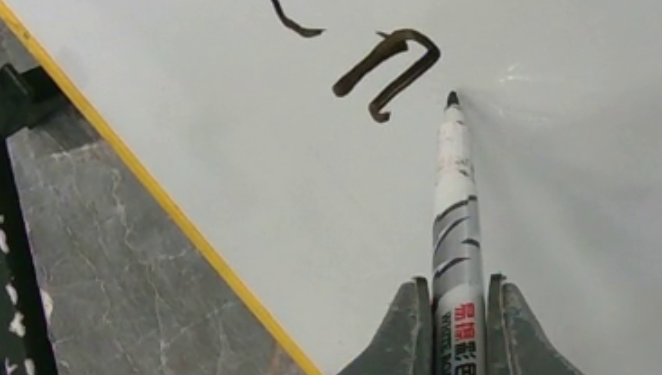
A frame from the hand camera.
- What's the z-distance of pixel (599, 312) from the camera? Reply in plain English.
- Approximately 7.5 inches.
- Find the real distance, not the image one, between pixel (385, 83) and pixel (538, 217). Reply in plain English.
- Somewhere around 2.1 inches.
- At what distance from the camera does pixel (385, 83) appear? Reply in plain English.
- Maybe 8.1 inches.
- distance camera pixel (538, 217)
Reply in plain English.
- About 7.6 inches.
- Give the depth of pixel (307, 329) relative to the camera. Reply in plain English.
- About 10.5 inches from the camera.
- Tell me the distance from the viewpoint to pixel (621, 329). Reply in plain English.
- It's roughly 7.4 inches from the lens.
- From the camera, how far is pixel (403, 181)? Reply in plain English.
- I'd say 8.5 inches.
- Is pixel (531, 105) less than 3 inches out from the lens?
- no
